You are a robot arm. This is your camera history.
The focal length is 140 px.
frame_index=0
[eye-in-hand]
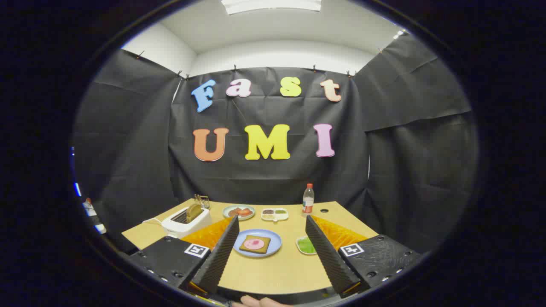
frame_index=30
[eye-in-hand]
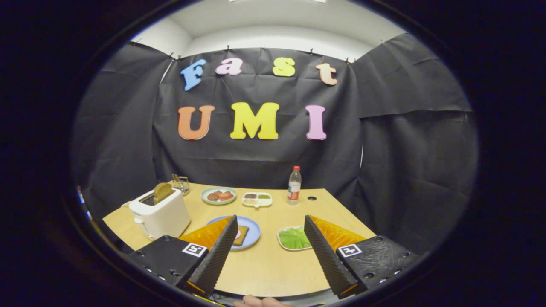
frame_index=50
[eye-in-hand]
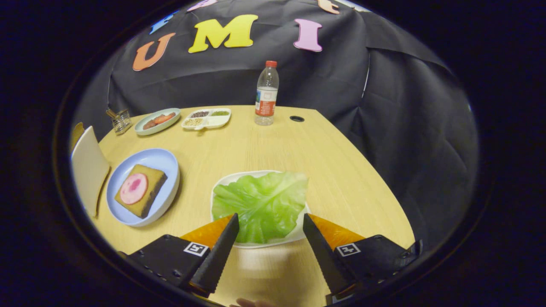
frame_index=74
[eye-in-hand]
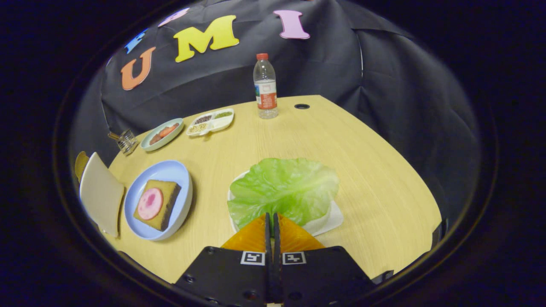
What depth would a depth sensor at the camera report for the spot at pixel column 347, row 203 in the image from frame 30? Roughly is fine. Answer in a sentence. Seen from the camera, the spot at pixel column 347, row 203 in the image from frame 30 lies at a depth of 105 centimetres.
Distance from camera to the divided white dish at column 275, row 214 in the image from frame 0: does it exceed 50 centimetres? yes
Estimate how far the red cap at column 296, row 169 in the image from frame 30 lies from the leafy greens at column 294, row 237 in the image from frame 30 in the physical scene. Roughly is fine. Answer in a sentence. Measured in 3D, the distance from the leafy greens at column 294, row 237 in the image from frame 30 to the red cap at column 296, row 169 in the image from frame 30 is 37 centimetres.
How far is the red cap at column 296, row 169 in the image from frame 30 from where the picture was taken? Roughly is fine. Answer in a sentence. The scene depth at the red cap at column 296, row 169 in the image from frame 30 is 66 centimetres.
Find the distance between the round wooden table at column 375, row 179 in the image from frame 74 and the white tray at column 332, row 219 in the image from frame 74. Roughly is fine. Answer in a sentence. The segment joining the round wooden table at column 375, row 179 in the image from frame 74 and the white tray at column 332, row 219 in the image from frame 74 has a length of 13 centimetres.
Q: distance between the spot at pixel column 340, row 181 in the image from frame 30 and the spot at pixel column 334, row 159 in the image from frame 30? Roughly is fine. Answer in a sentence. The Euclidean distance from the spot at pixel column 340, row 181 in the image from frame 30 to the spot at pixel column 334, row 159 in the image from frame 30 measures 23 centimetres.
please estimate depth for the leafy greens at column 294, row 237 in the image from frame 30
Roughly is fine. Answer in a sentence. The z-distance from the camera to the leafy greens at column 294, row 237 in the image from frame 30 is 39 centimetres.
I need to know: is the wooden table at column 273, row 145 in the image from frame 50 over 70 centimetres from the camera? no
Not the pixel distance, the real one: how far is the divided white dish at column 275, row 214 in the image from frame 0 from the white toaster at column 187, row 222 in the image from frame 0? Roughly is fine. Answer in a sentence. A straight line from the divided white dish at column 275, row 214 in the image from frame 0 to the white toaster at column 187, row 222 in the image from frame 0 would be 52 centimetres long.
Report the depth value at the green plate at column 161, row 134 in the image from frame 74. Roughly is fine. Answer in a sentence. The camera sees the green plate at column 161, row 134 in the image from frame 74 at a depth of 38 centimetres.
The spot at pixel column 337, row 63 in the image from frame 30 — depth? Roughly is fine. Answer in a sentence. The picture puts the spot at pixel column 337, row 63 in the image from frame 30 at a depth of 88 centimetres.
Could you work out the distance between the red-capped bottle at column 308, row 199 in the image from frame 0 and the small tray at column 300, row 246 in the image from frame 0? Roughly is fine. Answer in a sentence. Measured in 3D, the distance from the red-capped bottle at column 308, row 199 in the image from frame 0 to the small tray at column 300, row 246 in the image from frame 0 is 33 centimetres.
